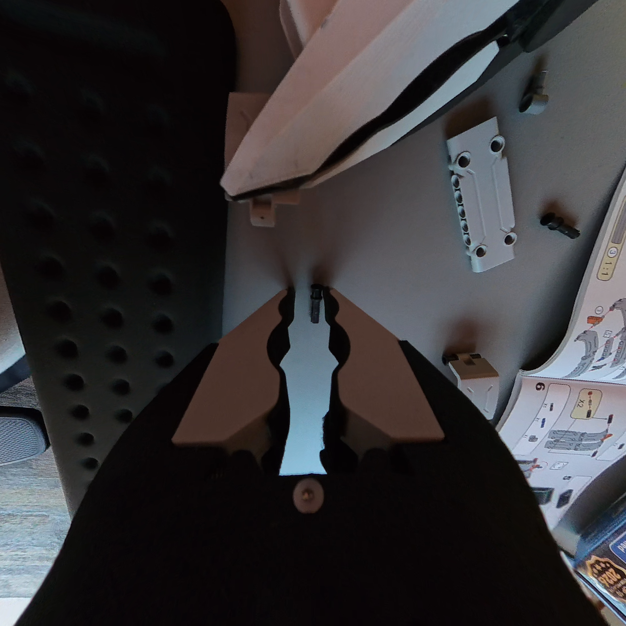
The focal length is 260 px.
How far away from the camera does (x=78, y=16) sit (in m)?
0.091

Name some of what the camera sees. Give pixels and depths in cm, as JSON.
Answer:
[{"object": "open instruction booklet", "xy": [575, 423], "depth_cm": 20.0}, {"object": "white table", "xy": [373, 271], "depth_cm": 15.4}, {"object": "dark connector", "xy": [533, 95], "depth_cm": 12.0}, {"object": "small black pin", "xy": [316, 305], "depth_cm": 15.4}, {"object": "small grey panel", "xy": [474, 376], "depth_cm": 16.2}]

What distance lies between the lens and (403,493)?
0.050m

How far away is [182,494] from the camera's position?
5.1 cm

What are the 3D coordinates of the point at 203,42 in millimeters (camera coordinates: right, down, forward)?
(-41, -101, 98)

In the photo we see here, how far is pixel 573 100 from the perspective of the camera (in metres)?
0.127

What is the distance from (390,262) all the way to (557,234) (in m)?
0.098

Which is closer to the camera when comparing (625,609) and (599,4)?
(599,4)

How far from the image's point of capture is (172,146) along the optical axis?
108 mm

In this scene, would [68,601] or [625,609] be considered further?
[625,609]

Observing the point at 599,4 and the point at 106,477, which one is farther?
the point at 599,4

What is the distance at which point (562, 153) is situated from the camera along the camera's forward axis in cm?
13.6

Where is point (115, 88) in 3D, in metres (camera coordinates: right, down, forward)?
(-0.074, -0.085, 0.099)

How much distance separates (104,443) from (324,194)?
0.198 metres

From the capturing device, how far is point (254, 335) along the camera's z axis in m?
0.099

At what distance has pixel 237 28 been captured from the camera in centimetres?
10.9

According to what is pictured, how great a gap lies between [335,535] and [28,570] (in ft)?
7.819

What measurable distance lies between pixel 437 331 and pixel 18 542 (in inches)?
85.75
